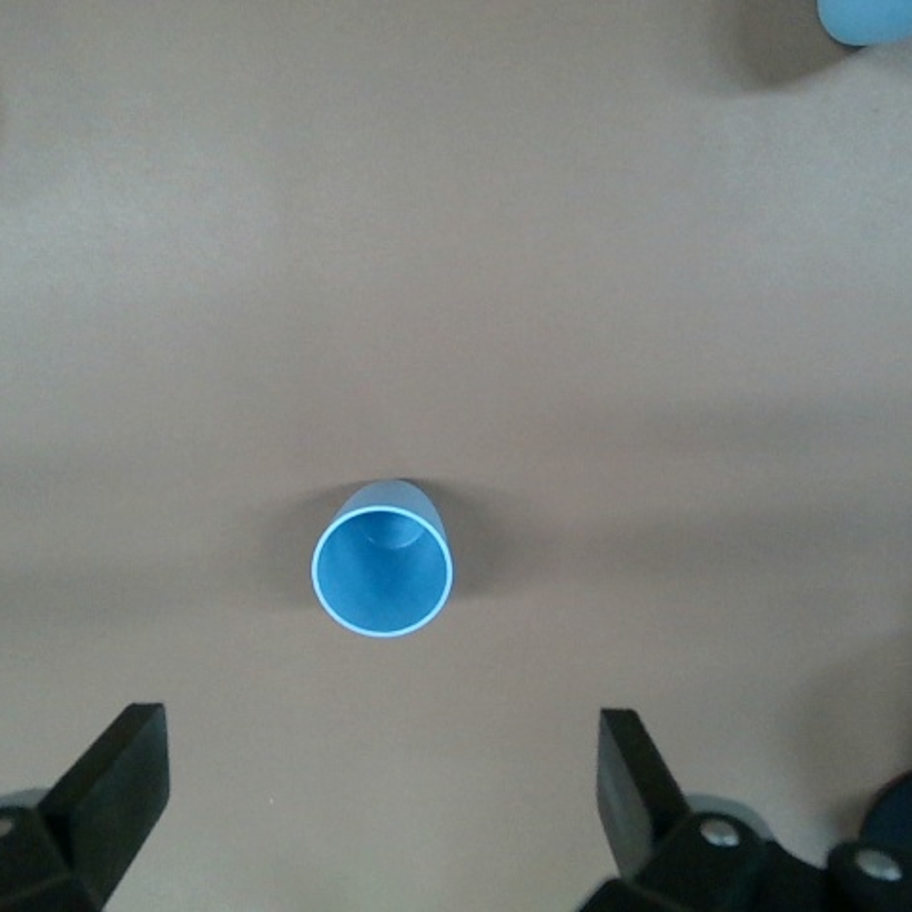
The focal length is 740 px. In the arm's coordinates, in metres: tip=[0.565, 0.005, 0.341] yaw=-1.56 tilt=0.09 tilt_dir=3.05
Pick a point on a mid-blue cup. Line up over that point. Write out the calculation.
Mid-blue cup: at (380, 565)
Where the gripper would land: (421, 443)
Gap right in the picture ≈ -0.028 m
Gap up in the picture ≈ -0.078 m
Picture right, in the arm's axes = (cos(yaw), sin(yaw)) = (cos(-1.56), sin(-1.56)) = (0.011, -1.000)
Picture up, in the arm's axes = (-sin(yaw), cos(yaw)) = (1.000, 0.011)
Move = gap right × picture right + gap up × picture up = -0.028 × (0.011, -1.000) + (-0.078) × (1.000, 0.011) = (-0.078, 0.027) m
New position = tip + move = (0.565, 0.005) + (-0.078, 0.027) = (0.487, 0.032) m
Distance to move = √((-0.078)² + 0.027²) = 0.083 m
Already lined up (within 0.02 m)? 0.083 ≥ 0.02, so no
